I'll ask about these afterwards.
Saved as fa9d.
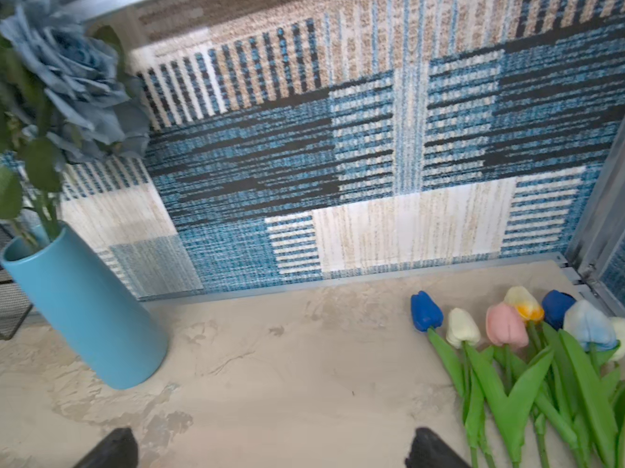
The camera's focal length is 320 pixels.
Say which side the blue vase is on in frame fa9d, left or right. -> left
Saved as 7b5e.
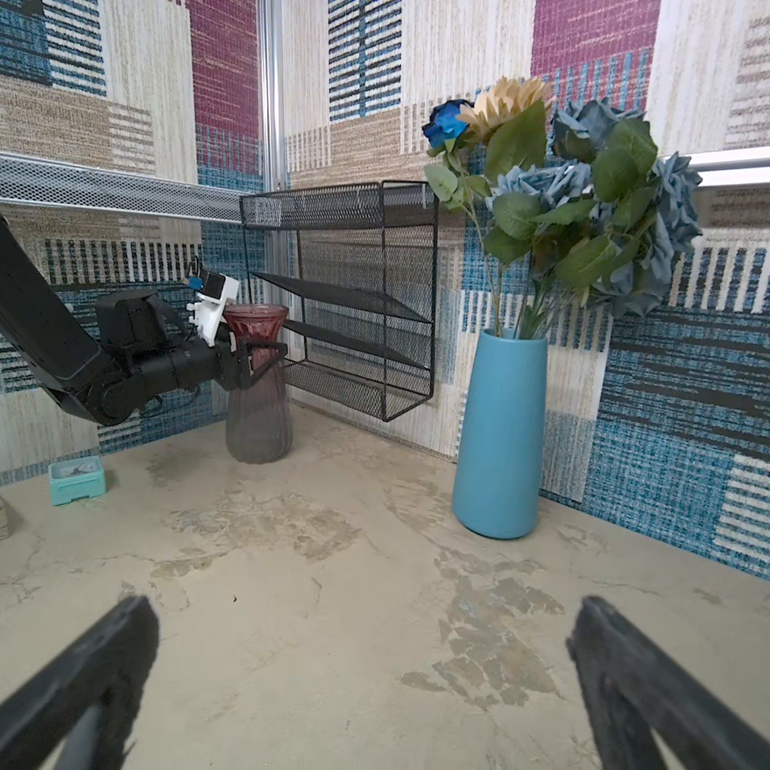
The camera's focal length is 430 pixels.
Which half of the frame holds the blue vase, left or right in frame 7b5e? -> right
